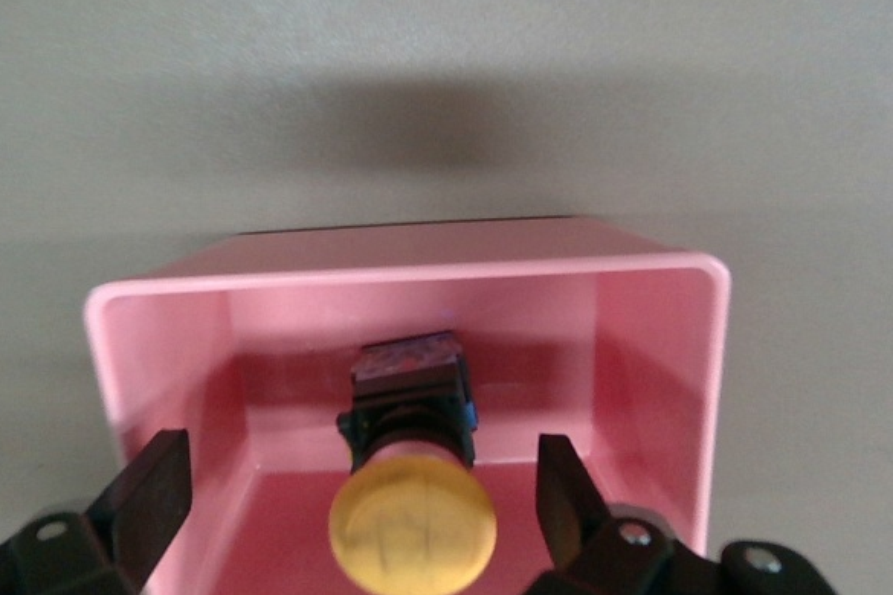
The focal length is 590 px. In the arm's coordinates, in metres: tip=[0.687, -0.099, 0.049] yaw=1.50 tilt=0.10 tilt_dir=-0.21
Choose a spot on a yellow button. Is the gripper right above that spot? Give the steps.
Yellow button: pixel (412, 525)
Spot straight below the gripper: (369, 449)
Gap right in the picture ≈ 0.012 m
Gap up in the picture ≈ 0.001 m
Picture right, in the arm's axes = (cos(yaw), sin(yaw)) = (cos(1.50), sin(1.50)) = (0.071, 0.997)
Picture up, in the arm's axes = (-sin(yaw), cos(yaw)) = (-0.997, 0.071)
Move = gap right · picture right + gap up · picture up = 0.012 · (0.071, 0.997) + 0.001 · (-0.997, 0.071) = (0.000, 0.012) m
Target = tip + move = (0.687, -0.099) + (0.000, 0.012) = (0.687, -0.087) m
Distance to move = √(0.000² + 0.012²) = 0.012 m
Lined up (within 0.02 m)? 0.012 < 0.02, so yes
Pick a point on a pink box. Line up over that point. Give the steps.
Pink box: pixel (649, 340)
Spot straight below the gripper: (369, 449)
Gap right in the picture ≈ 0.080 m
Gap up in the picture ≈ 0.025 m
Picture right, in the arm's axes = (cos(yaw), sin(yaw)) = (cos(1.50), sin(1.50)) = (0.071, 0.997)
Picture up, in the arm's axes = (-sin(yaw), cos(yaw)) = (-0.997, 0.071)
Move = gap right · picture right + gap up · picture up = 0.080 · (0.071, 0.997) + 0.025 · (-0.997, 0.071) = (-0.019, 0.082) m
Target = tip + move = (0.687, -0.099) + (-0.019, 0.082) = (0.668, -0.017) m
Distance to move = √((-0.019)² + 0.082²) = 0.084 m
Already lined up (within 0.02 m)? 0.084 ≥ 0.02, so no
